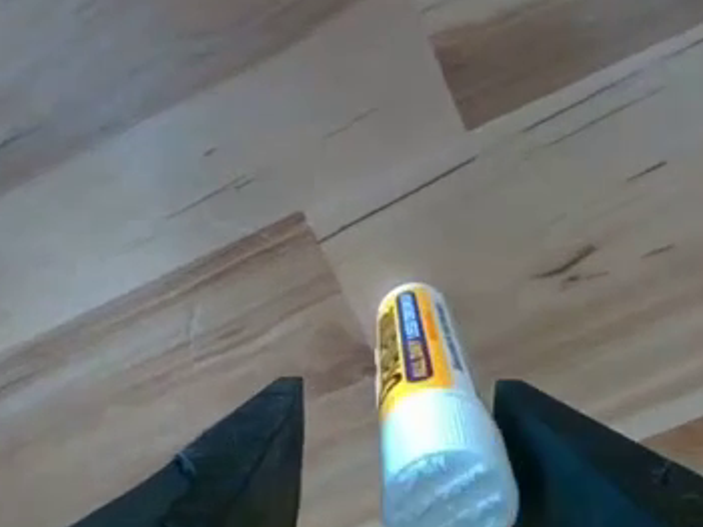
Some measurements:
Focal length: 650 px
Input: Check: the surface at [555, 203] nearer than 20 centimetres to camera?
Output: Yes
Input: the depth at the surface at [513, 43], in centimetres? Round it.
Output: I'd estimate 14 centimetres.
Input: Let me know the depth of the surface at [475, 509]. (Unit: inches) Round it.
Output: Roughly 3 inches from the viewpoint.
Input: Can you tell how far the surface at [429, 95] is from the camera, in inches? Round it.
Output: Roughly 5 inches from the viewpoint.
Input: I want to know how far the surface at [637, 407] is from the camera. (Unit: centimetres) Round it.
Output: It's 16 centimetres away.
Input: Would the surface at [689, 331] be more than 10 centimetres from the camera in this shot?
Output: Yes
